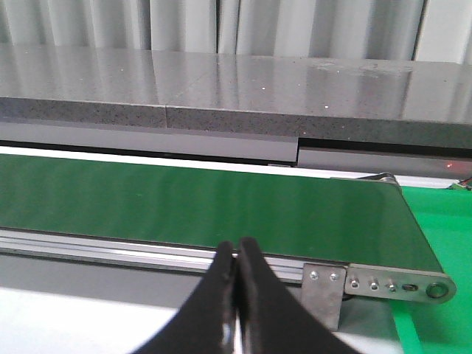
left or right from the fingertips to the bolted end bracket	Right
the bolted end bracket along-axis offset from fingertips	13.9 cm
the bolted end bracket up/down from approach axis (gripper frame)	Down: 11.4 cm
